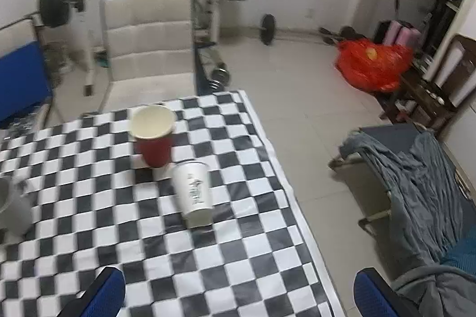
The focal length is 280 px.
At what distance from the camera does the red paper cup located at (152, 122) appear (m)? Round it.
0.49m.
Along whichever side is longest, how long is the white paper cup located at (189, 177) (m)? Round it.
0.12m.
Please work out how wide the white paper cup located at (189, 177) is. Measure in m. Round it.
0.06m.
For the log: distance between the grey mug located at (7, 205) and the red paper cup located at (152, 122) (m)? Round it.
0.32m.
